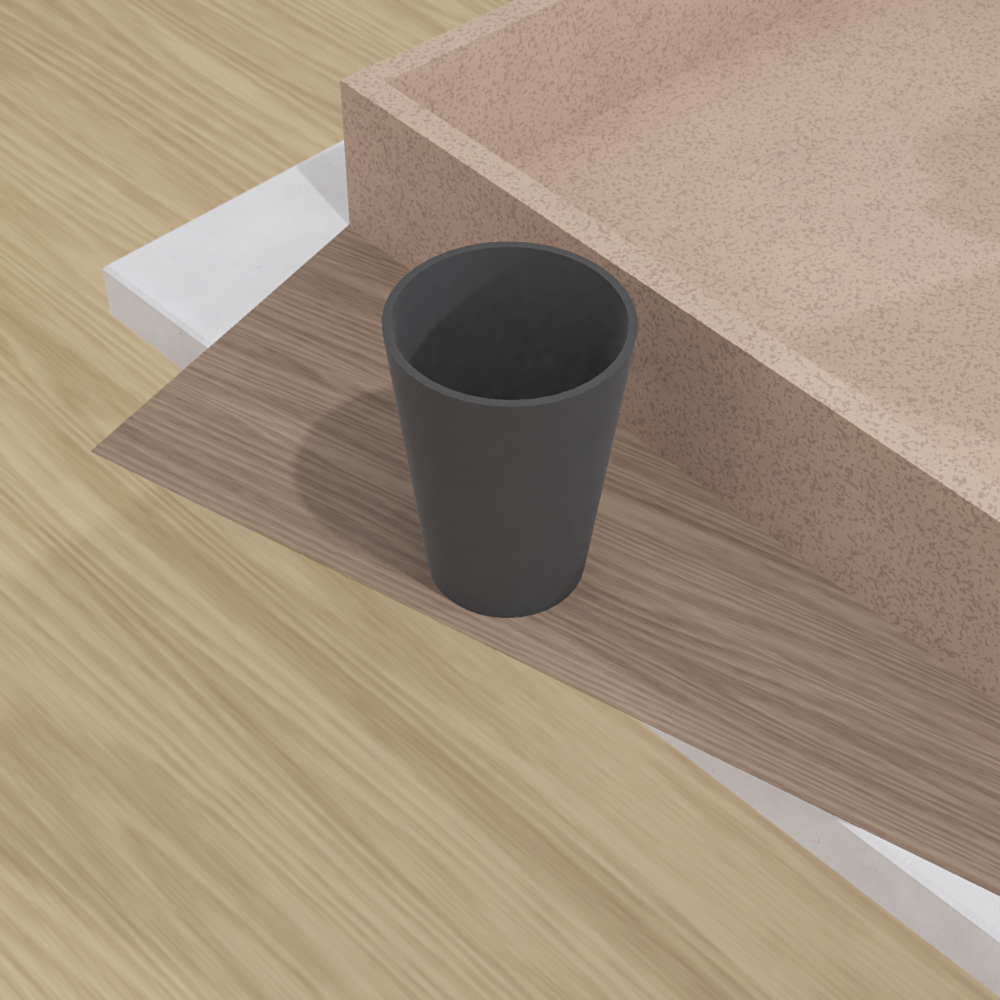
The cup at pixel column 508, row 456 or the spot at pixel column 46, row 214: which one is nearer the camera? Answer: The cup at pixel column 508, row 456
distance camera the spot at pixel column 177, row 653
In cm, please. Answer: About 147.1 cm
From where this photo was taken, how far away is the spot at pixel column 496, row 423 (cm)? Answer: About 55.0 cm
How far into the scene is the spot at pixel column 989, row 628, counting from the camera (cm)? Answer: About 59.3 cm
From this vantage point, how far off is the spot at pixel column 807, row 449 (cm)? Answer: About 62.1 cm
Okay, how far behind the spot at pixel column 958, row 495 does the spot at pixel column 209, row 0 sit (cm)? Answer: About 162.6 cm
how far apart the cup at pixel column 508, row 456 and the spot at pixel column 177, row 653
In cm, please. Answer: About 95.8 cm
